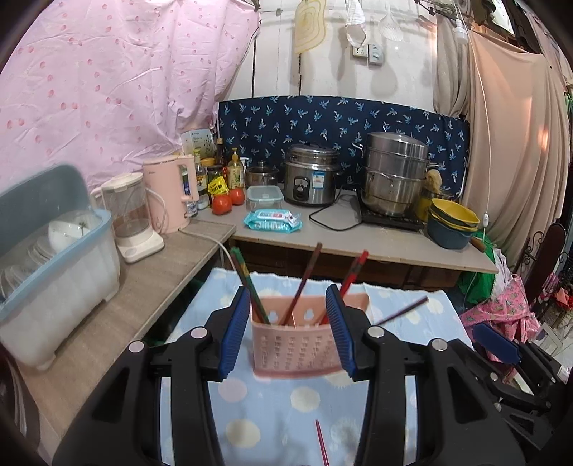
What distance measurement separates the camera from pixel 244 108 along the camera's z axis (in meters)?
1.091

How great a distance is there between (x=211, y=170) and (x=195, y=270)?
0.637 metres

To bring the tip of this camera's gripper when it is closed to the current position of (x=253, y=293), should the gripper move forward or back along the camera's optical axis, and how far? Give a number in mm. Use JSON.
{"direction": "forward", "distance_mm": 165}

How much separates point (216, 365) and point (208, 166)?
3.617 feet

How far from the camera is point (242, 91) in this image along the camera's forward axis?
113.4 cm

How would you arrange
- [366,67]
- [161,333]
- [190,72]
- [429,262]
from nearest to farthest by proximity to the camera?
[161,333] < [429,262] < [190,72] < [366,67]

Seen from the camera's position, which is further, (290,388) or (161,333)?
(161,333)

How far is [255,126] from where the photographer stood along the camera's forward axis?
114.2 cm

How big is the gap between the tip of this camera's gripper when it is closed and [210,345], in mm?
66

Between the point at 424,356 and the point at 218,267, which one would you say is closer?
the point at 424,356

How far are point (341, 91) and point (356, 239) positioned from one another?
86.8cm

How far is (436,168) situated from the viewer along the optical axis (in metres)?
0.935

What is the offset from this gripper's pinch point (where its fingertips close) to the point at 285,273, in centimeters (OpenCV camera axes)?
(-0.4, 13.4, 77.9)

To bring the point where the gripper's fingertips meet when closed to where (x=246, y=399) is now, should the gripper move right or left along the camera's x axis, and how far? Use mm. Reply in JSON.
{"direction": "left", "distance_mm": 67}

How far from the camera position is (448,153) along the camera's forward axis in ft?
2.876

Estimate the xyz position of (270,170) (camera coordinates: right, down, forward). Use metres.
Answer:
(-0.084, -0.327, 1.130)

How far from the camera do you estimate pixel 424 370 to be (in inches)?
2.31

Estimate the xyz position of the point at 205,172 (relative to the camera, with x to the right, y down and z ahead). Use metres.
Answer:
(-0.396, -0.292, 0.993)

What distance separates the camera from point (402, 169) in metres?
0.725

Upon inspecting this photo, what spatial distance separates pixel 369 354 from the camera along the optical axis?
0.222 feet

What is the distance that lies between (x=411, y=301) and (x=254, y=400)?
1.490 ft

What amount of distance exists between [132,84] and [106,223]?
0.558 metres

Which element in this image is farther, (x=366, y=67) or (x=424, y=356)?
(x=366, y=67)

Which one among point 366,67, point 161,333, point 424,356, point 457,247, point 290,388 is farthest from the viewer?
point 366,67

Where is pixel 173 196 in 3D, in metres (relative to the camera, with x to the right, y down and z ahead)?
(-0.365, -0.118, 0.637)

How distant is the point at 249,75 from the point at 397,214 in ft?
3.748

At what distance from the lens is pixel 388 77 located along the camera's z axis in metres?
0.923
